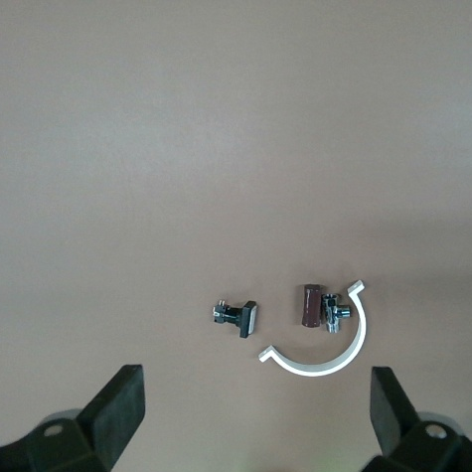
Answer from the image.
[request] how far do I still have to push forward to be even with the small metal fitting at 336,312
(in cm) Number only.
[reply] 42
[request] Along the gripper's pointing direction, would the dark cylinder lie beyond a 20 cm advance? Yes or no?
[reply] yes
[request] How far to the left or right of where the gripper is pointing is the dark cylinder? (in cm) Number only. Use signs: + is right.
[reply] 6
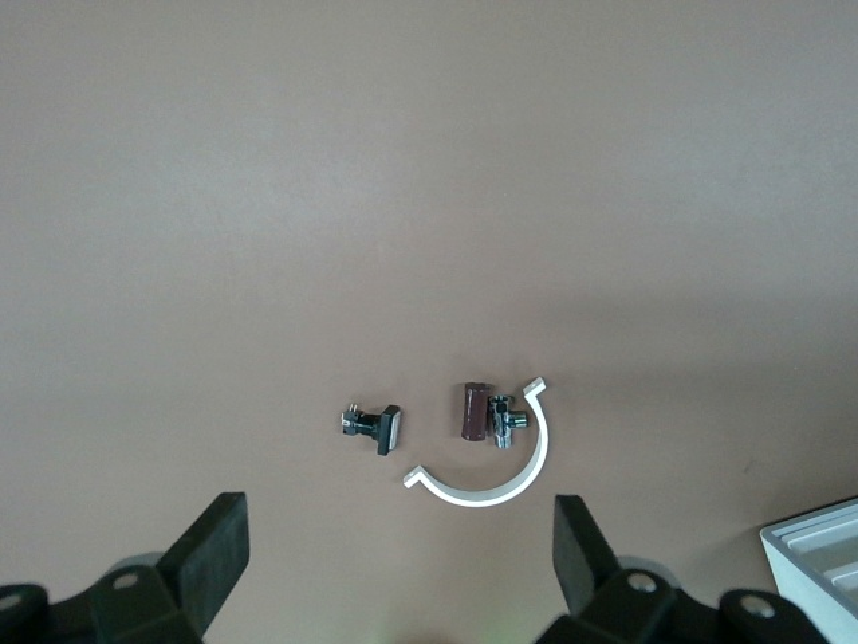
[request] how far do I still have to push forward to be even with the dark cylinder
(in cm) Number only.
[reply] 41
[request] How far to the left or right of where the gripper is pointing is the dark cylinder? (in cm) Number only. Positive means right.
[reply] 6
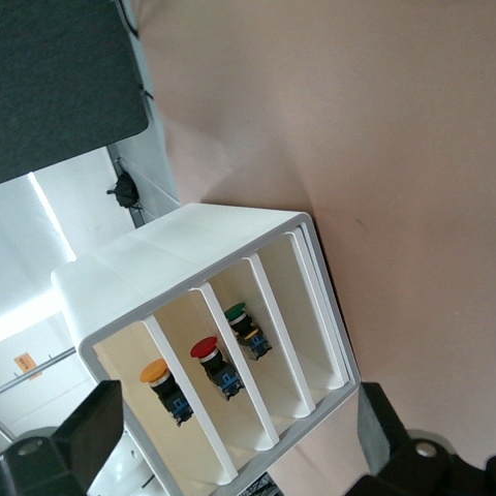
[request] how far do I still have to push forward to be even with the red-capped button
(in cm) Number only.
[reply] 33
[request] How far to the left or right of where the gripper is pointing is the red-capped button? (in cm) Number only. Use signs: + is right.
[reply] -6
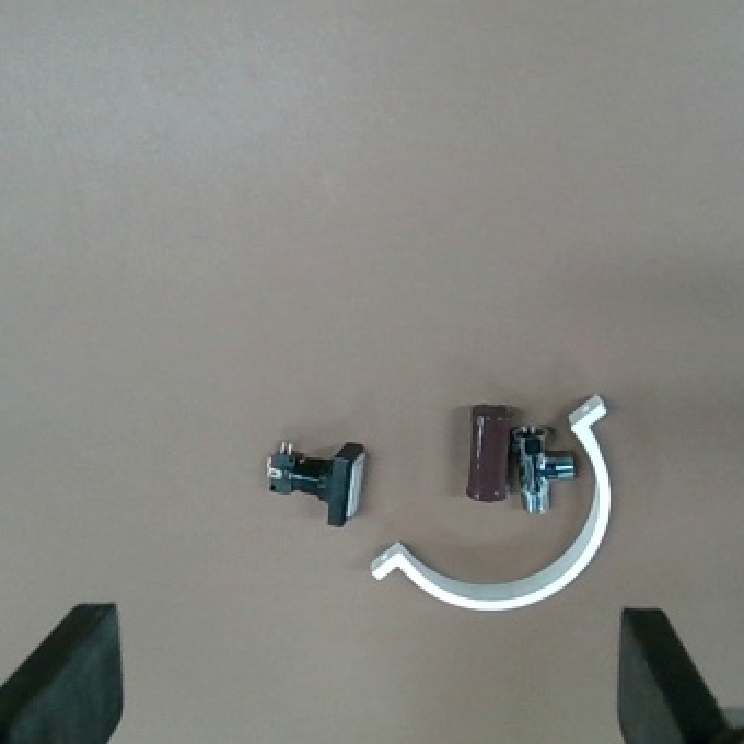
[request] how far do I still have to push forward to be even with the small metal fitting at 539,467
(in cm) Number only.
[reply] 41
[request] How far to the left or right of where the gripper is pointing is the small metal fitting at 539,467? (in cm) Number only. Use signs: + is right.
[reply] 9
